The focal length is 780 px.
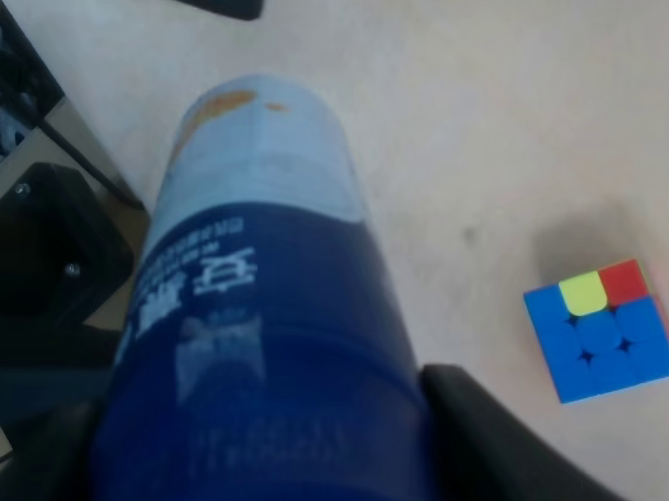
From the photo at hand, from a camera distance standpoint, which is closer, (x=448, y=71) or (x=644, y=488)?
(x=644, y=488)

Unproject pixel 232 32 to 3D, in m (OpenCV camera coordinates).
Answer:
(-0.069, -0.148, 0.532)

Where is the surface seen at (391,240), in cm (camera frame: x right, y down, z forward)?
(3.5, -0.6, 47.2)

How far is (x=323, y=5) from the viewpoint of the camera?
50.2 cm

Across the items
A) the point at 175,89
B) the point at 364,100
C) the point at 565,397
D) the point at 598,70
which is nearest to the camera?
the point at 565,397

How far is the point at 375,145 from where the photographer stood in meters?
0.481

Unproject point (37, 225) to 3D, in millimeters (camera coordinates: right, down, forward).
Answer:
(-191, -16, 508)

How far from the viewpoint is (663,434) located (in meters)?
0.401

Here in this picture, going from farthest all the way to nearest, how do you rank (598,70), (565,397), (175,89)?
1. (175,89)
2. (598,70)
3. (565,397)

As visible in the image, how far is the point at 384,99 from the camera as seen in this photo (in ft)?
1.572

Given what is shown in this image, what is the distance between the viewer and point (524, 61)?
0.442 meters

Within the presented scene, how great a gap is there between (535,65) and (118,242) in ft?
0.933

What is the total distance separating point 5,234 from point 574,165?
13.15 inches

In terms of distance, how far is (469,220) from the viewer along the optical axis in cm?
45.1

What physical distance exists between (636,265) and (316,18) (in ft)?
0.848

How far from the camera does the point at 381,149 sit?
478mm

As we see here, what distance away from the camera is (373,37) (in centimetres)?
48.4

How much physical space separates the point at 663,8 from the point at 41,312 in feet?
1.335

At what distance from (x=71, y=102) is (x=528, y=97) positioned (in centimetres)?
34.5

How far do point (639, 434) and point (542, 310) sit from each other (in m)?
0.089

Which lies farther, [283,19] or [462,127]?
[283,19]

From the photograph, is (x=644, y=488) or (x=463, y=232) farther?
(x=463, y=232)

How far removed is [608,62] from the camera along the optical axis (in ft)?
1.382
